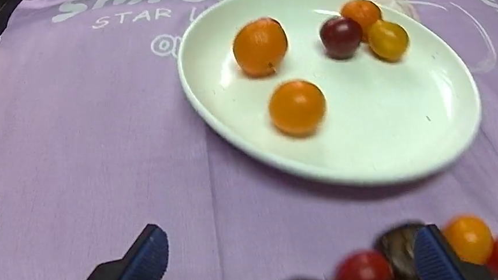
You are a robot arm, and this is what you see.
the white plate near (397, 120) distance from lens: 279 mm
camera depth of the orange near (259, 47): 269 mm
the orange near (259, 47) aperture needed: 44 mm
